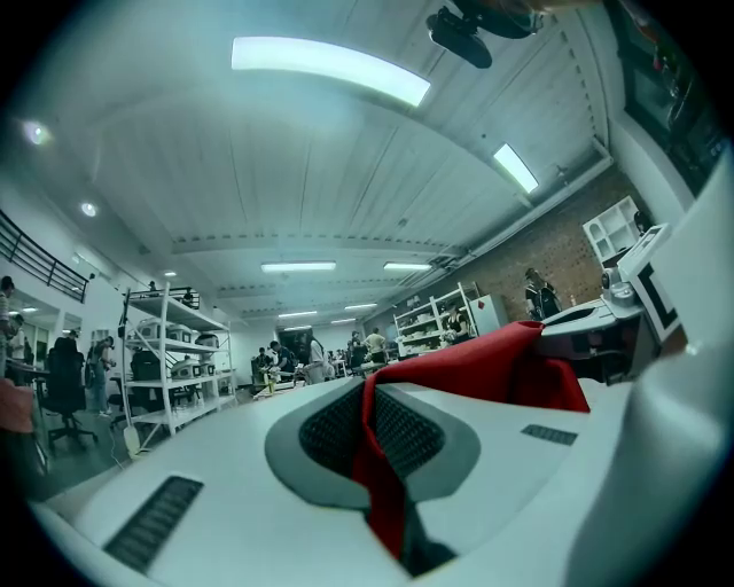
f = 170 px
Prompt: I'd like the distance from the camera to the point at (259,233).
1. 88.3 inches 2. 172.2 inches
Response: 1

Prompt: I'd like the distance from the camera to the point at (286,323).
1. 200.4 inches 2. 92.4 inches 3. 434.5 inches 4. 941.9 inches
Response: 1

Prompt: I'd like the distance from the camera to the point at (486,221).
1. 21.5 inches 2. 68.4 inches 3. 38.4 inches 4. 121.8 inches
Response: 4

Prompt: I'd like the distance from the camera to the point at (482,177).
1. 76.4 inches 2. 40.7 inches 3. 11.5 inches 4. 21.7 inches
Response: 1

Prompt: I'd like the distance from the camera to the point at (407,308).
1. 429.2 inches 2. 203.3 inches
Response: 2

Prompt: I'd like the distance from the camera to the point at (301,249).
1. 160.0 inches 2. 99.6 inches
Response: 2

